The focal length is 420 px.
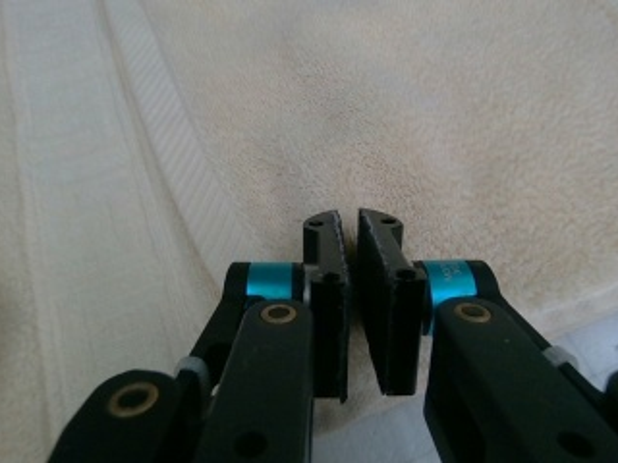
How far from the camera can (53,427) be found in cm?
11.6

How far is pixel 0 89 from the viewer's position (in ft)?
0.562

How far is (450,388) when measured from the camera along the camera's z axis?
6.7 cm

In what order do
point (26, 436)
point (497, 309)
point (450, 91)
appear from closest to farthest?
1. point (497, 309)
2. point (26, 436)
3. point (450, 91)

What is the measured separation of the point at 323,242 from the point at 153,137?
93 mm

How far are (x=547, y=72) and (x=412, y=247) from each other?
3.78 inches

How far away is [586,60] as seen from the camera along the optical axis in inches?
6.47

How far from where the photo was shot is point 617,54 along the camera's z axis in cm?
16.6

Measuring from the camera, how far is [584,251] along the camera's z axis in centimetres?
12.8

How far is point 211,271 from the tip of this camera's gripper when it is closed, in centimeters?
4.1

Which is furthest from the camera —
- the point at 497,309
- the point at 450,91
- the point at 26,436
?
the point at 450,91

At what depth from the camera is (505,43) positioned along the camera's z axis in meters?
0.169

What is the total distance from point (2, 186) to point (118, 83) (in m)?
0.058

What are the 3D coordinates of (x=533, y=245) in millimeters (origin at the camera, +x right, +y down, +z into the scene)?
(69, 4, 129)

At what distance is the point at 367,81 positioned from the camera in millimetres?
160

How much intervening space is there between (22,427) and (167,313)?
50mm

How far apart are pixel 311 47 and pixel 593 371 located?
14.7cm

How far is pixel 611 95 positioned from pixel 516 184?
0.059 m

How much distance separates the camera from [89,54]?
0.178 meters

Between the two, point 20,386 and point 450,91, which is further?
point 450,91

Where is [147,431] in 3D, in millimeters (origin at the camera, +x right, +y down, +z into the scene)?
(-19, 24, 50)

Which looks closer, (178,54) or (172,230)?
(172,230)

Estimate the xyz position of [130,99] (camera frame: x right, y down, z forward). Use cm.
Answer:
(-7.0, -5.2, 16.3)

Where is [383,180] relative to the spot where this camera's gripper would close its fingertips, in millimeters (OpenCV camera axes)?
(17, -23, 27)

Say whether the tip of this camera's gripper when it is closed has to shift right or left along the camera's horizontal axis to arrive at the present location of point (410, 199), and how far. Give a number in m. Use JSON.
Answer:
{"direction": "right", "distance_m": 0.025}

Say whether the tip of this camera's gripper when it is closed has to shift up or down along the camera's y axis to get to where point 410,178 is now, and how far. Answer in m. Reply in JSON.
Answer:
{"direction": "up", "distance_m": 0.024}
